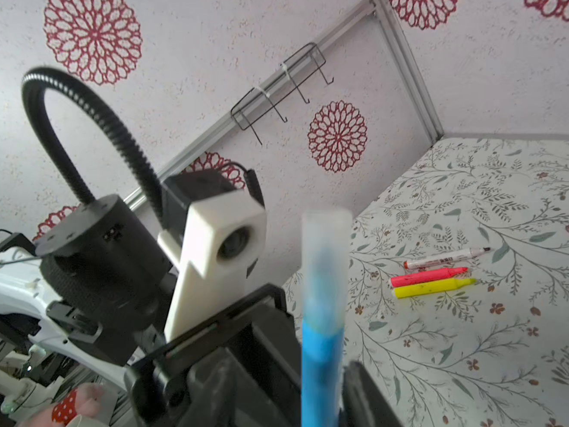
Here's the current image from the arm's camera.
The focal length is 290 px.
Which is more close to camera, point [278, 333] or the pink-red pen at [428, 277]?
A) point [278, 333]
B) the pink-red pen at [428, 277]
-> A)
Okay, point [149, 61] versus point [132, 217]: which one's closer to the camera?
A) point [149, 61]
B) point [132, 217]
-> B)
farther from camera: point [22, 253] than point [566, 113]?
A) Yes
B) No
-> B)
